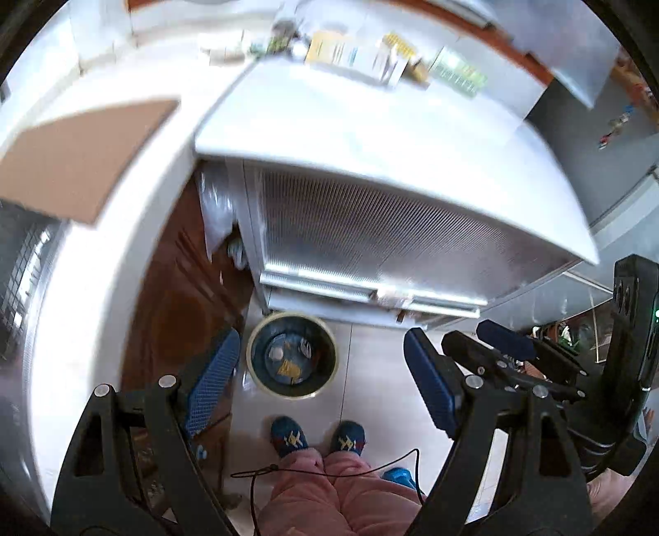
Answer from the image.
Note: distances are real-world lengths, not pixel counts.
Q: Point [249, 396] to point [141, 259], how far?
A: Close to 0.749 meters.
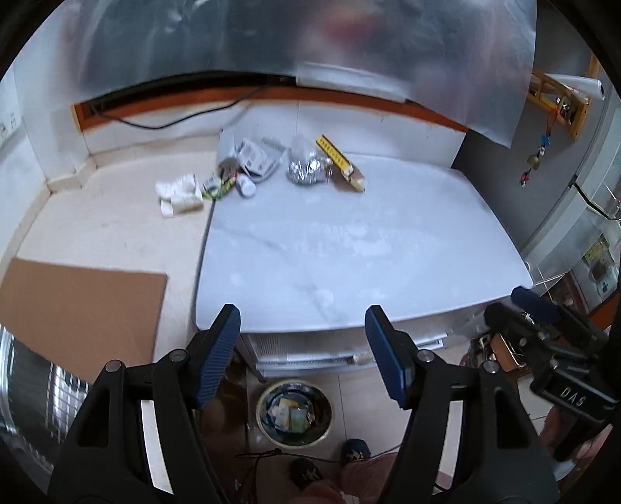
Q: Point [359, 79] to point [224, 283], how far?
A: Close to 0.427 meters.
